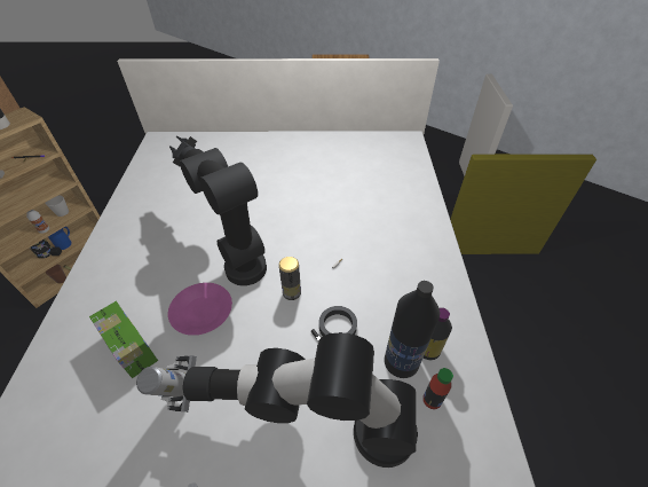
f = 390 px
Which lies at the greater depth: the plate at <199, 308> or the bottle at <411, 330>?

plate

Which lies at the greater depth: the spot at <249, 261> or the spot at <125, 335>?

spot at <249, 261>

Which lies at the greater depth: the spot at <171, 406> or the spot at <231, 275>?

spot at <231, 275>

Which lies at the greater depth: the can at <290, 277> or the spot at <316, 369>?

can at <290, 277>

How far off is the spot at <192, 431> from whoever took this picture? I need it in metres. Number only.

0.852

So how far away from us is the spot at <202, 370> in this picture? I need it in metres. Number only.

0.794

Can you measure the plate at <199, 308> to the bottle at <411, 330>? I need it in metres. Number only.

0.595

